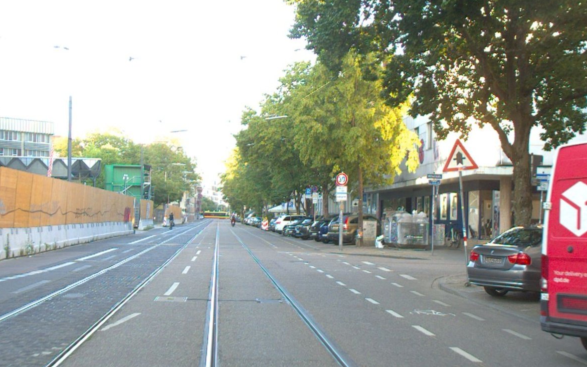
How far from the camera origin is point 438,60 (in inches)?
947

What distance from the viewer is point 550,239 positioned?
387 inches

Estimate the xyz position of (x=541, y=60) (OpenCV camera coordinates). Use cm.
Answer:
(659, -310, 2223)

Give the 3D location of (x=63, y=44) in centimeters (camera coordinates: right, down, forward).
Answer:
(-612, -352, 2117)

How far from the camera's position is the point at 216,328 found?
10895mm

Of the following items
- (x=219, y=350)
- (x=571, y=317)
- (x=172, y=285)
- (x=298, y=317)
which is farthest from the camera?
(x=172, y=285)

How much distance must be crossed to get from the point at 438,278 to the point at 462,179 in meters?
20.4

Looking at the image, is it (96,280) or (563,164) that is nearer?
(563,164)

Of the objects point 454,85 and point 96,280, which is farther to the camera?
point 454,85

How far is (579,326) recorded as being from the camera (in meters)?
9.36

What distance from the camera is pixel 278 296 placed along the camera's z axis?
48.8 ft

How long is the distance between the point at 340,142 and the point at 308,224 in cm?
1536

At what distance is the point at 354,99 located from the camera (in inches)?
1616

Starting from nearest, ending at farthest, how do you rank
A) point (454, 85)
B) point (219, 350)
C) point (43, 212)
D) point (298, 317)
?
point (219, 350), point (298, 317), point (454, 85), point (43, 212)

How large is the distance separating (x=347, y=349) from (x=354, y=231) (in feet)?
121

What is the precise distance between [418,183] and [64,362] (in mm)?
41206

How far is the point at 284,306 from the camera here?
1325 centimetres

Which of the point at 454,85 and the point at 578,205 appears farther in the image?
the point at 454,85

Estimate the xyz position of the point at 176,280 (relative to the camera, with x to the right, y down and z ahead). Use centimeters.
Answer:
(-256, 204, 1754)

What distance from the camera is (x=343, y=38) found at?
69.4ft

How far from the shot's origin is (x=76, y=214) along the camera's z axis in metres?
40.9

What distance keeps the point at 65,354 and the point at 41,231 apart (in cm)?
2554

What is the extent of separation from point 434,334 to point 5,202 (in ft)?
66.8
